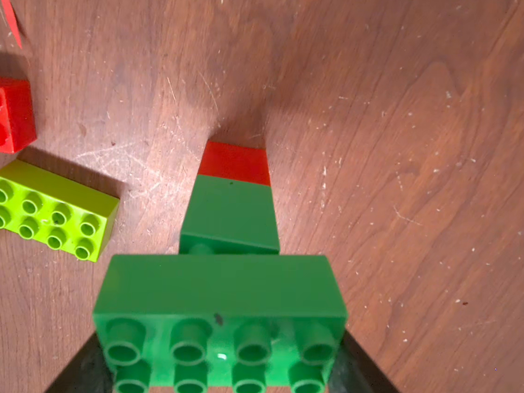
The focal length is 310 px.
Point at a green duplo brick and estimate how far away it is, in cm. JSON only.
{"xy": [237, 321], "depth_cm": 7.3}
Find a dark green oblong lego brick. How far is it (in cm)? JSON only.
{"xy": [231, 219], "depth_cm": 10.5}
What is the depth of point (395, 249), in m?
0.187
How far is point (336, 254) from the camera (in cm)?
19.1
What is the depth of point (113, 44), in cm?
15.2
